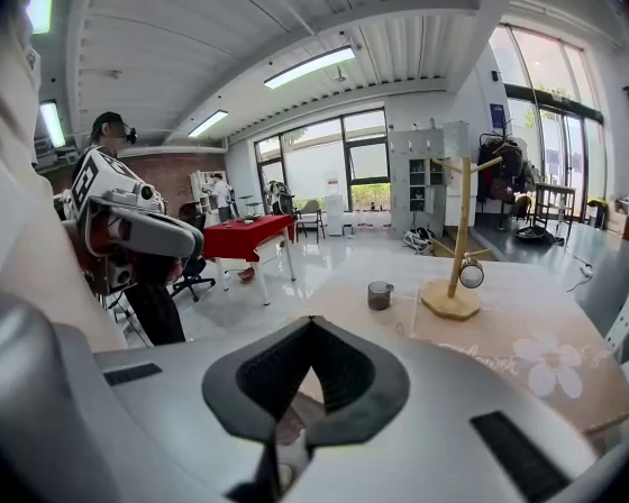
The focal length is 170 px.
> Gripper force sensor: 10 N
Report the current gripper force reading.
The gripper force sensor reads 10 N.
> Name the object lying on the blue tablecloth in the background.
The tablecloth in the background is red, not blue, and the things on it are too small to name with confidence.
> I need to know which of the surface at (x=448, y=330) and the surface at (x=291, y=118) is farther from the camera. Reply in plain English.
Checking the surface at (x=448, y=330) against the surface at (x=291, y=118), the farther from the camera turns out to be the surface at (x=291, y=118).
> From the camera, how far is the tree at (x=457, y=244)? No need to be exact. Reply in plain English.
The depth of the tree at (x=457, y=244) is 0.3 m.
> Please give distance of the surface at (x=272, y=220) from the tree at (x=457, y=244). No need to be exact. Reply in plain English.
Straight-line distance, the surface at (x=272, y=220) to the tree at (x=457, y=244): 1.5 m.
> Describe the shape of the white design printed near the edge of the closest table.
It is shaped like a flower with rounded petals.
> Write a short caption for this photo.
Robot gripper facing a table in a bright workspace
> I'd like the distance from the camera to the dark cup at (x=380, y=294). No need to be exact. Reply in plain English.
The camera sees the dark cup at (x=380, y=294) at a depth of 0.4 m.
